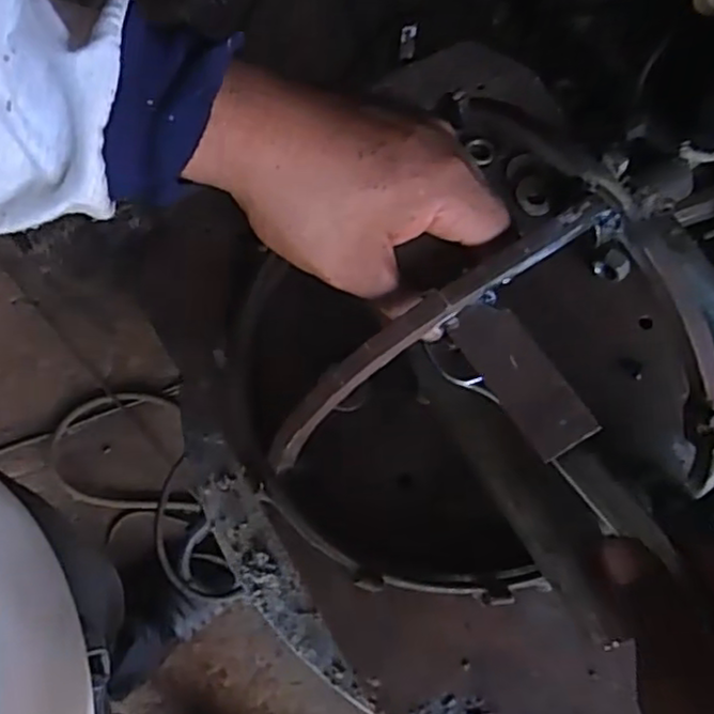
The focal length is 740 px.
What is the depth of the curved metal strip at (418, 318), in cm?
31.4
